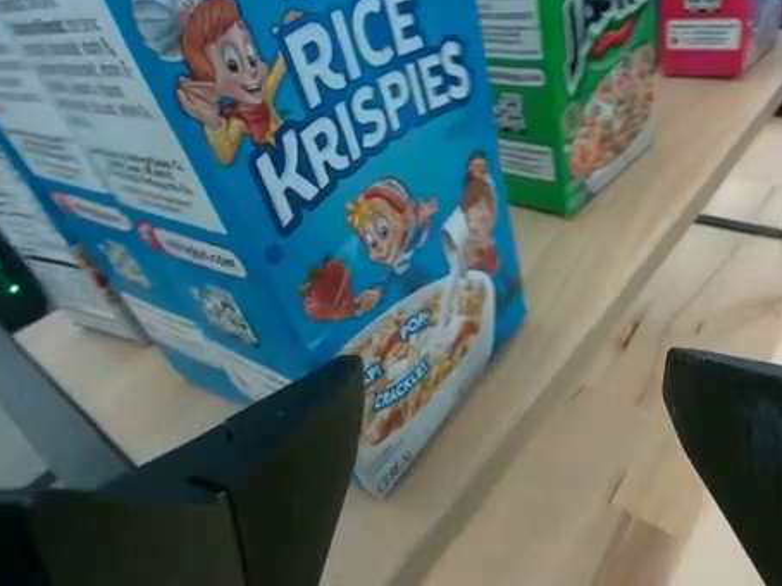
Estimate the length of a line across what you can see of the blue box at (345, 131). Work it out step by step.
True span ~ 8.7 cm
Opposite edges: (144, 252), (482, 49)
Span in the image = sqrt((482 - 144)**2 + (252 - 49)**2) = 394 px
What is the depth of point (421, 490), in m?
0.134
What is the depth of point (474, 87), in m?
0.128
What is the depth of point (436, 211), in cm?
12.8
